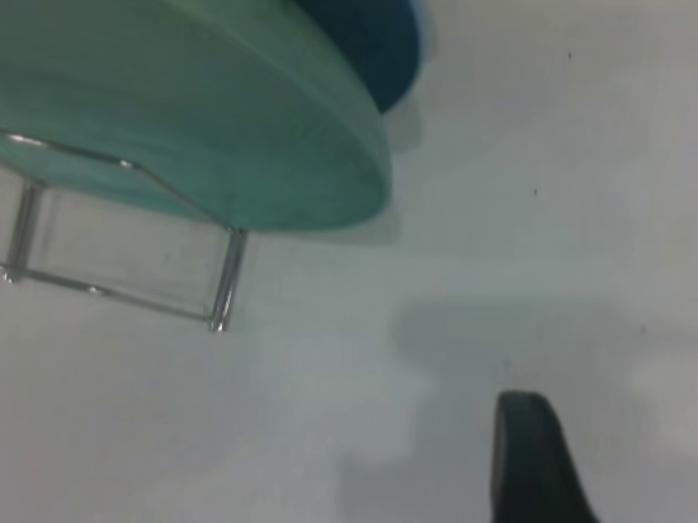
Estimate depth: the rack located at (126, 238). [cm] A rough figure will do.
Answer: 32 centimeters
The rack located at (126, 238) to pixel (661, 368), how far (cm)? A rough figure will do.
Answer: 22 centimeters
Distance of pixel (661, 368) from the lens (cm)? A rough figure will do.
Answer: 31 centimeters
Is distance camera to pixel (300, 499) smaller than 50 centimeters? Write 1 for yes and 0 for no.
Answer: 1
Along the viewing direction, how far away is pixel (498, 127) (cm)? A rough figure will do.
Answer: 32 centimeters
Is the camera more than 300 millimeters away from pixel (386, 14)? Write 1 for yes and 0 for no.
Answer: 0
